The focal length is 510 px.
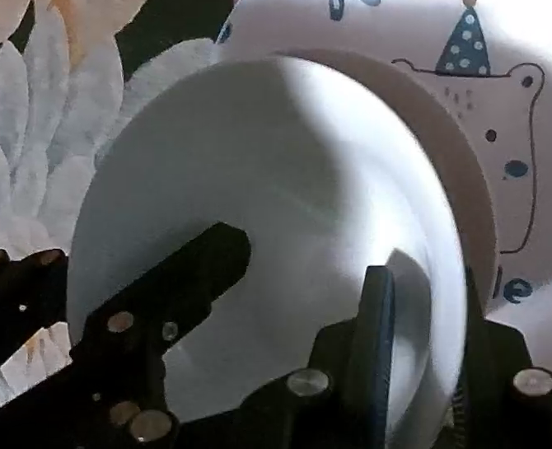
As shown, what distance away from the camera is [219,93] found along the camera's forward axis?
125 mm

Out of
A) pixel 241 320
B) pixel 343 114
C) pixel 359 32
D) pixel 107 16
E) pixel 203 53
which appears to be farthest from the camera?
pixel 107 16

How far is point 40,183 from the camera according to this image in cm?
34.6

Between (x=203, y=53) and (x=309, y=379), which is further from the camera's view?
(x=203, y=53)

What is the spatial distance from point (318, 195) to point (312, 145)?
1.5cm

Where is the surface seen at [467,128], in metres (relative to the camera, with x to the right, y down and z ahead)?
(0.070, -0.035, 0.173)

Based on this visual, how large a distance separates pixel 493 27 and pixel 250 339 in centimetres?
13.8

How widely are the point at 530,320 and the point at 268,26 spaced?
152mm

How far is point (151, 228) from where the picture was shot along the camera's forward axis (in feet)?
0.492

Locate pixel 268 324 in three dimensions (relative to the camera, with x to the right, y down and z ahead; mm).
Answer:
(-3, 31, 155)

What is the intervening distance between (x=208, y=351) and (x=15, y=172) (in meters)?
0.291

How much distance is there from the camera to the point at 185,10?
0.268 m

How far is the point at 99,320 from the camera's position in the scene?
121 mm

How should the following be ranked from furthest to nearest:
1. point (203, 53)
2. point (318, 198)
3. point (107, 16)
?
point (107, 16), point (203, 53), point (318, 198)

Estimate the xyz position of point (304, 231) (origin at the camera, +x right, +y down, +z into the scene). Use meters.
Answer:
(0.008, 0.002, 0.142)

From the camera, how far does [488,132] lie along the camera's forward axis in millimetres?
169

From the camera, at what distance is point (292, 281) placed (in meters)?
0.148

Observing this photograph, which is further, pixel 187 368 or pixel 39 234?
pixel 39 234

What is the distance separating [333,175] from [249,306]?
0.174ft

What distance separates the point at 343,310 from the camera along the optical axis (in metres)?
0.141

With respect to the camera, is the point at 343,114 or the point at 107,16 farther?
the point at 107,16

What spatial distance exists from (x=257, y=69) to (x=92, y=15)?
0.820ft

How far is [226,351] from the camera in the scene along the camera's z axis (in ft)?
0.510
